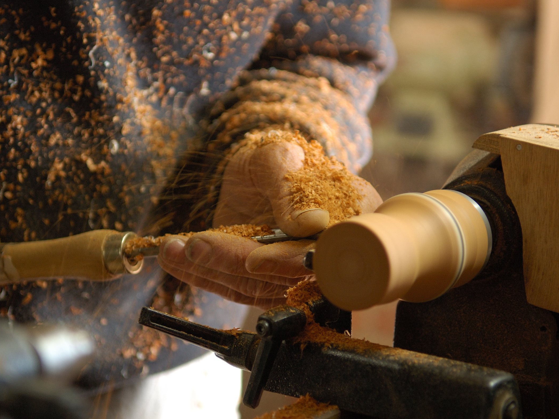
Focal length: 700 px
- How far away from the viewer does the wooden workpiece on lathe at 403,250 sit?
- 35.1 centimetres.
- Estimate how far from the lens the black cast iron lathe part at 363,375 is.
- 37.9 centimetres.
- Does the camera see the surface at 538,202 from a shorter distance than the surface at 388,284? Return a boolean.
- False
